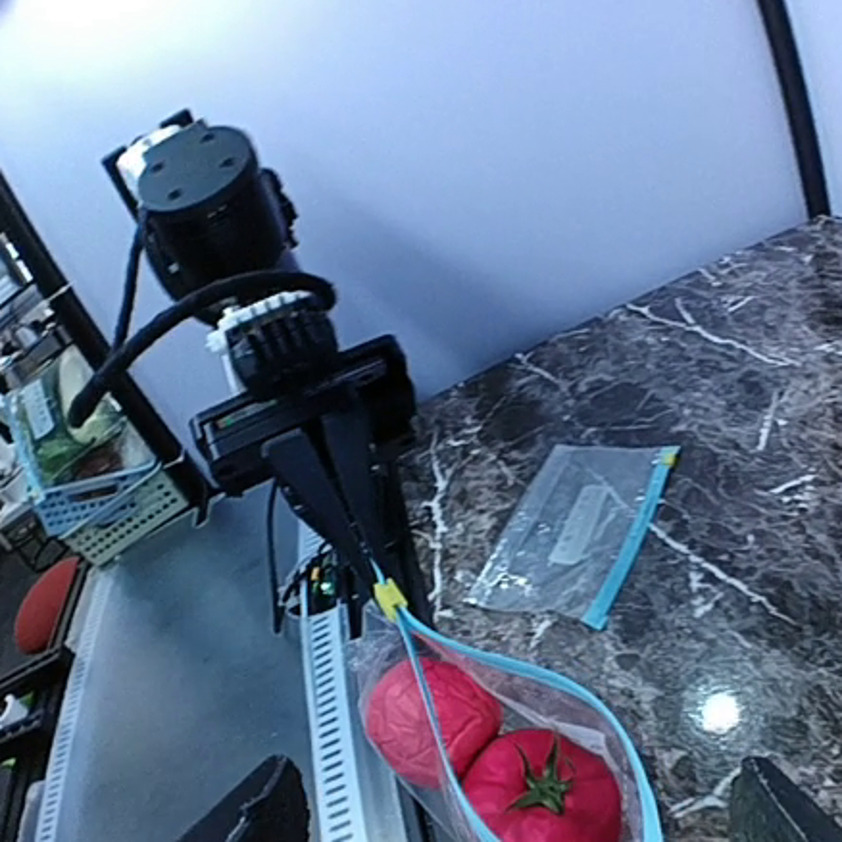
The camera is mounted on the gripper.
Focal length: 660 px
lateral correction for the straight teal strip at (596,616)	right
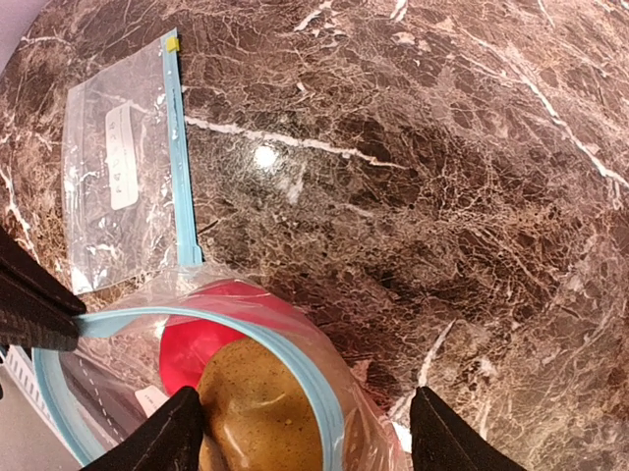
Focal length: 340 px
lateral correction for the bag at (128,193)	left
